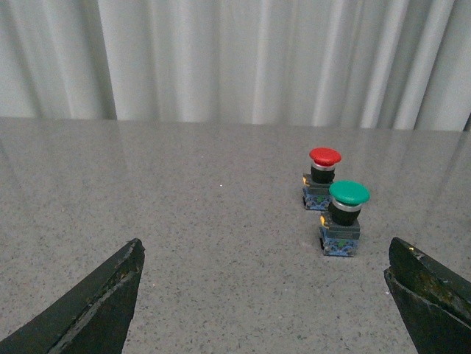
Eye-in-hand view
**what sideways move puts the gripper in line with the red button at [324, 156], in cm? Answer in JSON. Count right as positive.**
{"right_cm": 9.8}

**how far away is the red button at [324, 156] from the camera in this shot
Report lengths in cm. Answer in JSON.**
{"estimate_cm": 35.0}

**How far laterally do the gripper fingers have to travel to be aligned with the green-capped button at [347, 192], in cm? Answer in JSON. Count right as positive.**
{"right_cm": 9.5}

**how far in front of the tool tip is the green-capped button at [347, 192], along the approach
Report lengths in cm. Answer in JSON.**
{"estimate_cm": 15.2}

